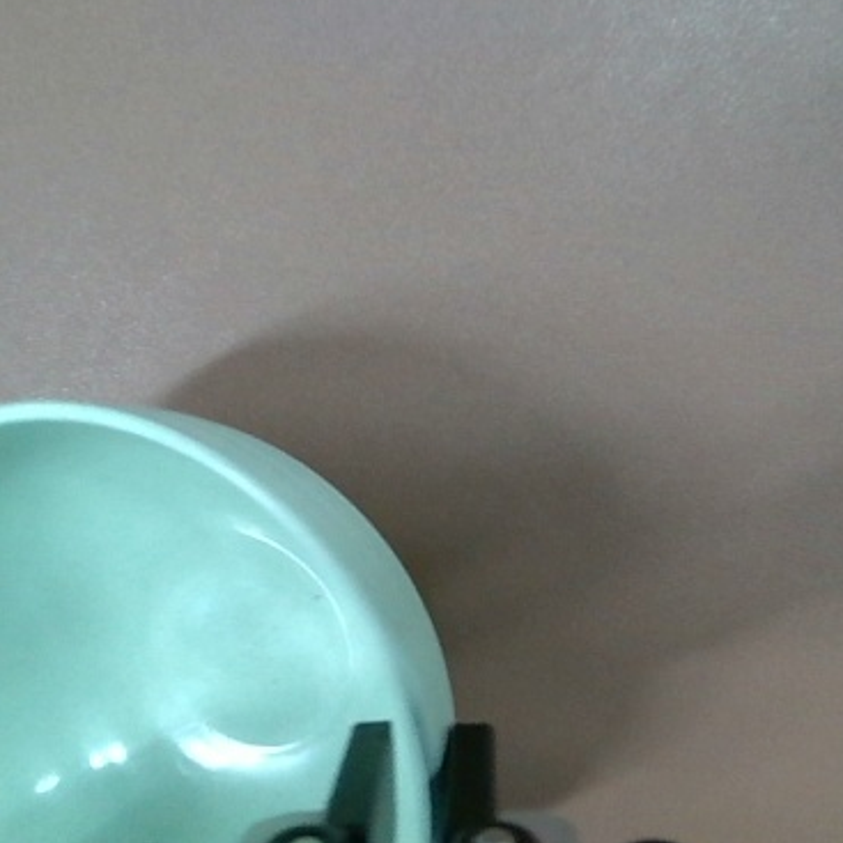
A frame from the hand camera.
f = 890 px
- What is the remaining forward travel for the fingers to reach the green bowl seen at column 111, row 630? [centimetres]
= 4.4
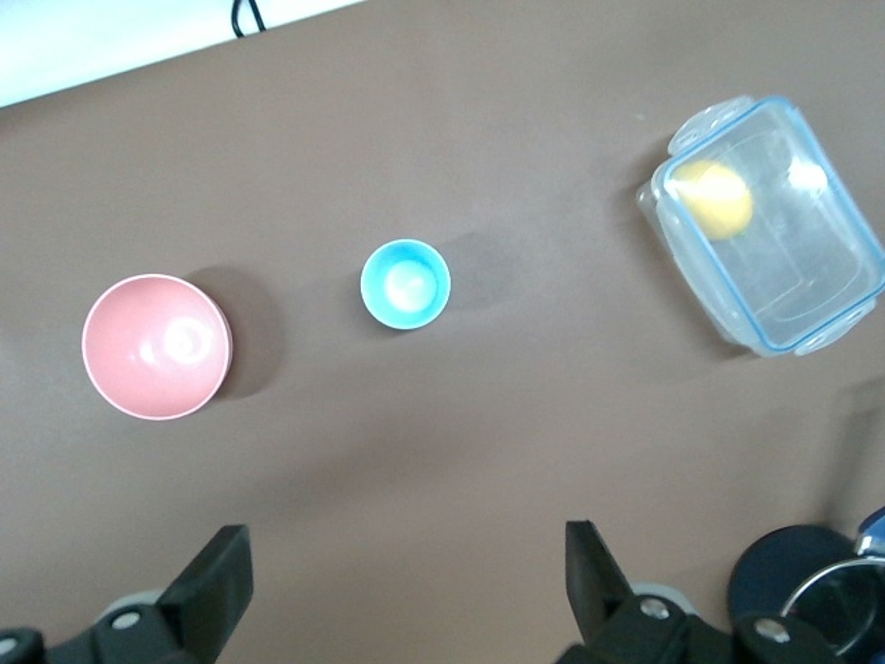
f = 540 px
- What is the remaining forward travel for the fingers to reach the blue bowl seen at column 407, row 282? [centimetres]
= 37.5
